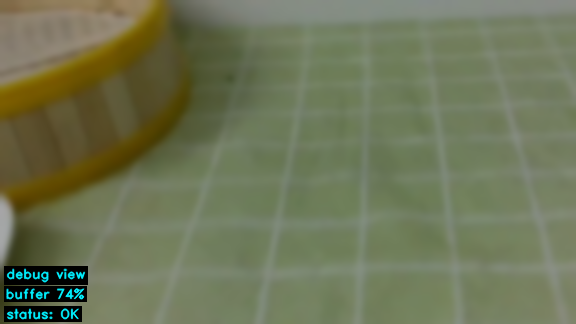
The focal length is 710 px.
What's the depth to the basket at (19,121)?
0.405 metres.
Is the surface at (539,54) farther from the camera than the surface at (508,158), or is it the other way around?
The surface at (539,54) is further away.
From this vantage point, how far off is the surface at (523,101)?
Approximately 0.474 metres.
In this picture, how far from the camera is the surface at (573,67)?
Its depth is about 0.507 metres.
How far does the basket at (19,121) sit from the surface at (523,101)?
It comes to 0.312 metres.
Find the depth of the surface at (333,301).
It's 0.337 metres away.
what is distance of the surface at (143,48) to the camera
About 0.457 metres from the camera.
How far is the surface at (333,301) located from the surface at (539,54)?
It comes to 0.295 metres.
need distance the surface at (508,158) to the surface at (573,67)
Straight line: 0.132 metres.
